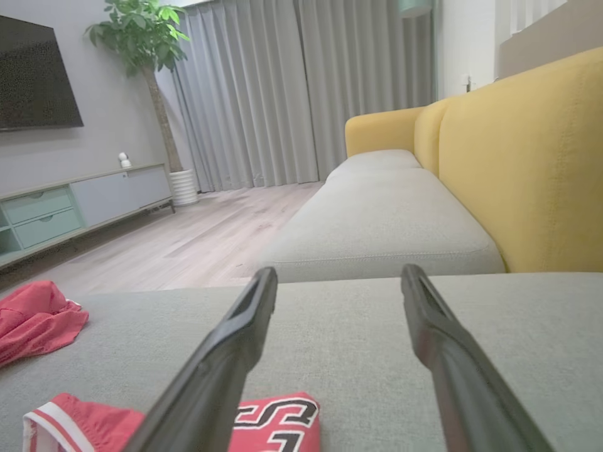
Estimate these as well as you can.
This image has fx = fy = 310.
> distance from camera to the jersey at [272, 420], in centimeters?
about 20.9 centimeters
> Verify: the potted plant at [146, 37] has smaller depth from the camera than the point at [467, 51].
no
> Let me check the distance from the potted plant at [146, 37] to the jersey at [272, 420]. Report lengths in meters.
about 3.725 meters
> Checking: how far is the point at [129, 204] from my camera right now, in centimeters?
about 271.9 centimeters
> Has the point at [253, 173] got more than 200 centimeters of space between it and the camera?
yes
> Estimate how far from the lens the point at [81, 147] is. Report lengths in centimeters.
about 279.8 centimeters
